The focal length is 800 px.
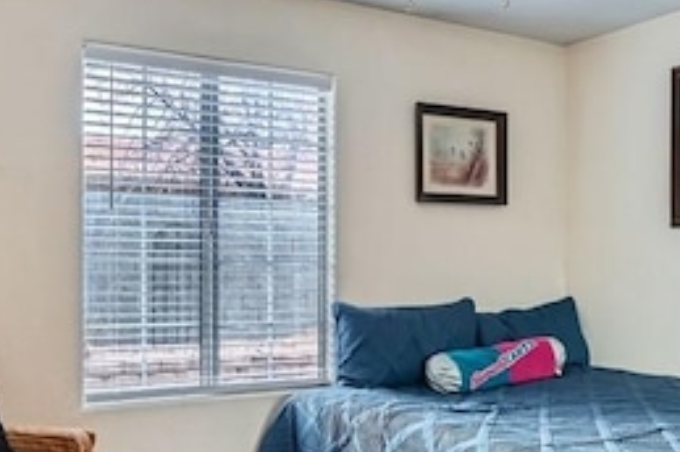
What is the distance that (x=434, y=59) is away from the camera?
4.27 metres

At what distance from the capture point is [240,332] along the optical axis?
3.61 m

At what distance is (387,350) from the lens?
3649 millimetres

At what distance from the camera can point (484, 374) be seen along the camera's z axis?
140 inches

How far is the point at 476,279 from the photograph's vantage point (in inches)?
172

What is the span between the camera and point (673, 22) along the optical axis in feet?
13.7

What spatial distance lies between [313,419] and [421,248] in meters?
1.16

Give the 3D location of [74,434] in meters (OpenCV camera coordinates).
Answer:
(-0.91, 0.72, 2.66)

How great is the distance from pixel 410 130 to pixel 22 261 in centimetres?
204

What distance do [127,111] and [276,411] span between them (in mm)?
1506

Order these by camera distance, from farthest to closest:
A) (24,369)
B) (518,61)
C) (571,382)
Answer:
1. (518,61)
2. (571,382)
3. (24,369)

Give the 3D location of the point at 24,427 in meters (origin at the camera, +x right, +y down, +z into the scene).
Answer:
(-1.15, 0.73, 2.82)

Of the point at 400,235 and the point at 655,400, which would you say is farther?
the point at 400,235

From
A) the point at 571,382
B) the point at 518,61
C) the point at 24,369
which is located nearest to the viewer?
the point at 24,369

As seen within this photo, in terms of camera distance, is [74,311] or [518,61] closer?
[74,311]

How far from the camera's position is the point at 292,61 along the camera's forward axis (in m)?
3.79

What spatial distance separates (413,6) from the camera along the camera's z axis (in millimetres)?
4040

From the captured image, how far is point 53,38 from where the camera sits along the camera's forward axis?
3193mm

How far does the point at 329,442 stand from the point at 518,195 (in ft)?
6.42

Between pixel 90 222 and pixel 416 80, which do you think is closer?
pixel 90 222

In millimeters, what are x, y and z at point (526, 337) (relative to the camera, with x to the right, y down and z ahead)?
(940, 572, 4089)

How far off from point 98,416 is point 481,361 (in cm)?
168

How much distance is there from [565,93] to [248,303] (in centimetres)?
238
